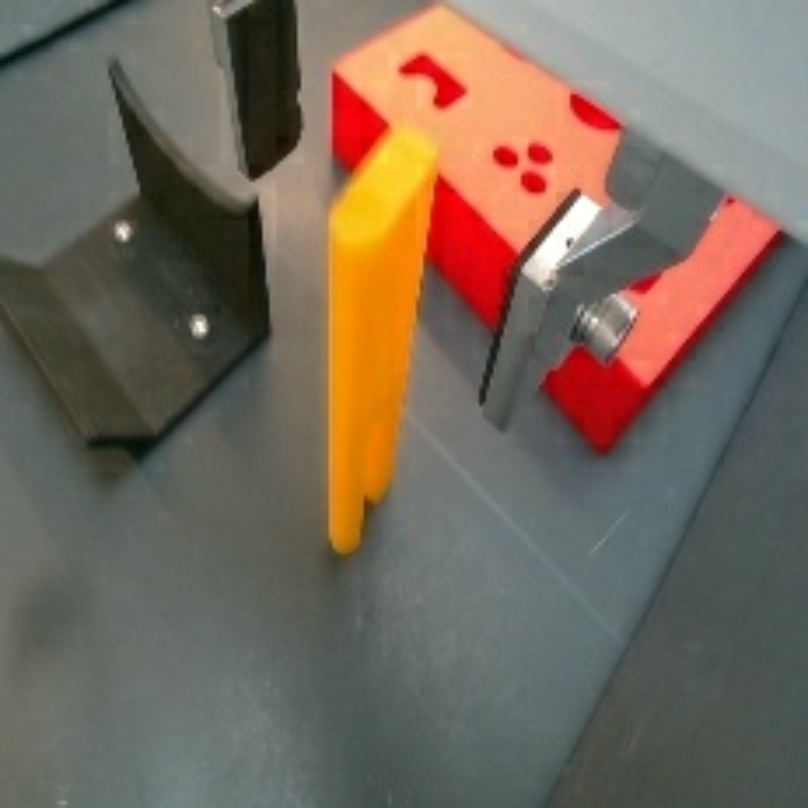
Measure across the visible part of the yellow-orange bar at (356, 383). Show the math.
Real size: about 14.7 cm
Endpoints: (334, 547), (391, 138)
Size in pixels = sqrt((391 - 334)^2 + (547 - 138)^2) = 413 px
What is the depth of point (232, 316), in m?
0.304
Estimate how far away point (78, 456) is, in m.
0.271
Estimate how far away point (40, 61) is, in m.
0.416
